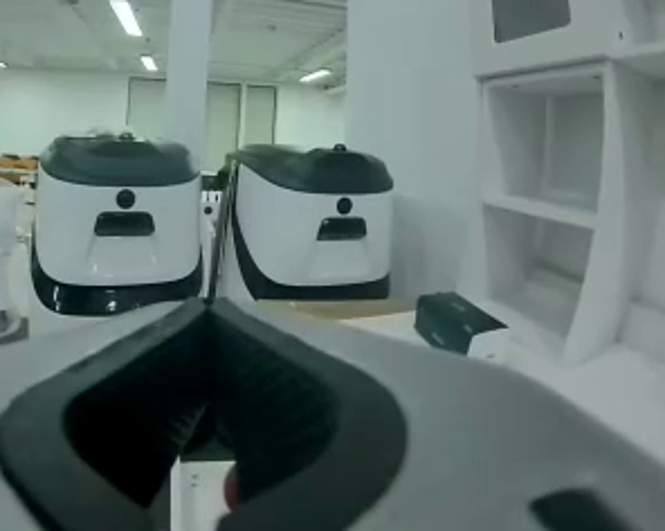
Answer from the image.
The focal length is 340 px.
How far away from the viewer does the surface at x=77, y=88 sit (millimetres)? 3862 mm
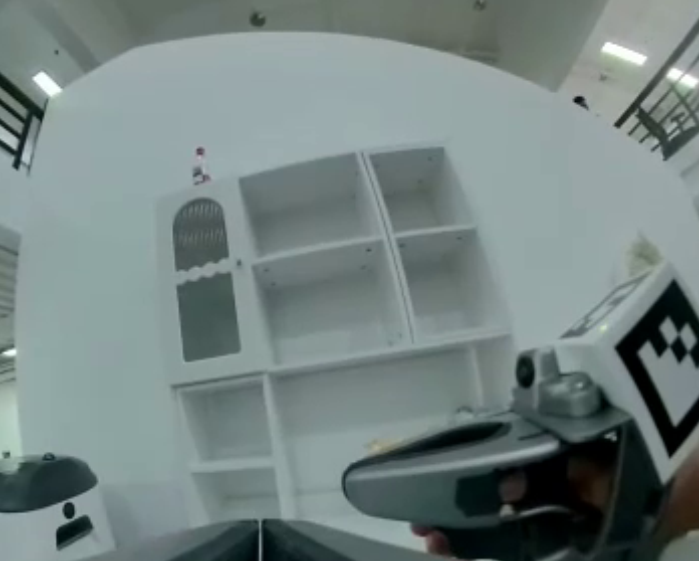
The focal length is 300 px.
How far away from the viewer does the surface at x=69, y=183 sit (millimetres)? 1288 mm
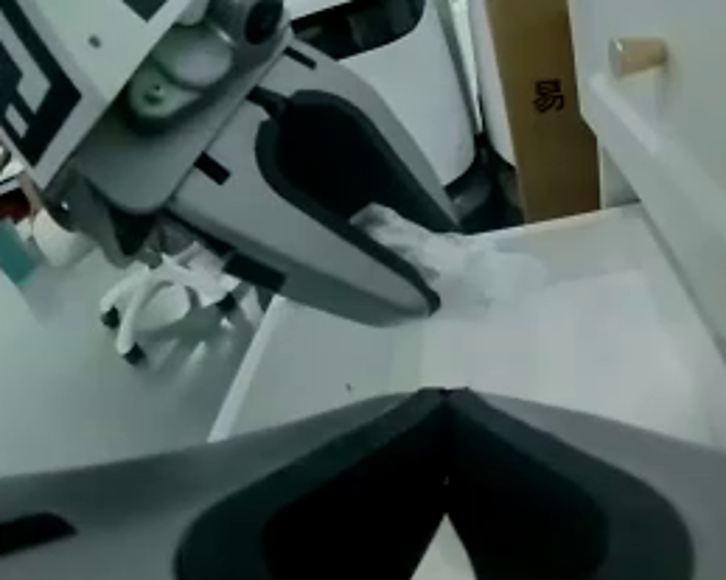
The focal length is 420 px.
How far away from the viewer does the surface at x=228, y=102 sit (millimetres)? 131 mm
